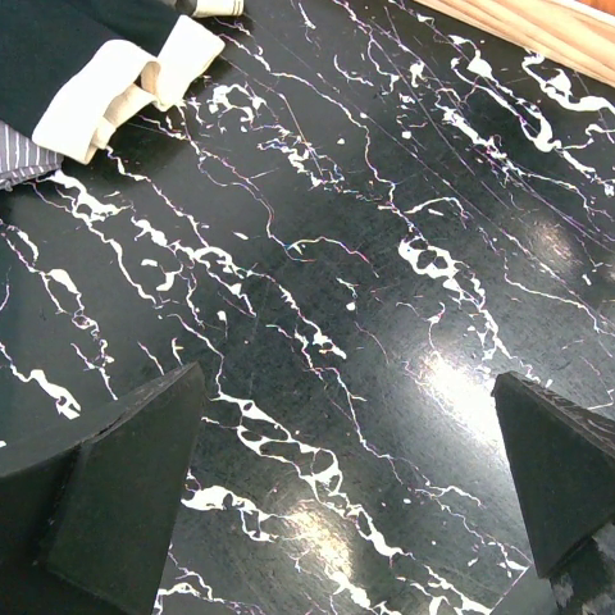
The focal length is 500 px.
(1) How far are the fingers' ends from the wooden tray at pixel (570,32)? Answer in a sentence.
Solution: The wooden tray at pixel (570,32) sits 33.0 cm from the gripper's fingertips.
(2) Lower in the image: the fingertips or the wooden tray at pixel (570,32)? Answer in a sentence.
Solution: The fingertips are lower in the image.
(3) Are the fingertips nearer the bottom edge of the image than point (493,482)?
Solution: No.
